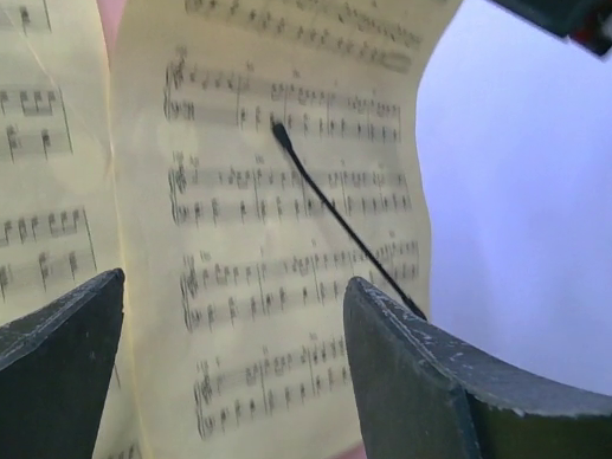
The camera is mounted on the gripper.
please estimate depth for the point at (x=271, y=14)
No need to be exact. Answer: 22cm
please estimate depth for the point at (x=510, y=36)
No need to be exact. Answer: 55cm
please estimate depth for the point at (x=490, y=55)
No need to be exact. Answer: 56cm
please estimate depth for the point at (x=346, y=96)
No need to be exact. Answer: 27cm
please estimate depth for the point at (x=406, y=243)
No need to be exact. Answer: 30cm
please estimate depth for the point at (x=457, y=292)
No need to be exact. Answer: 61cm
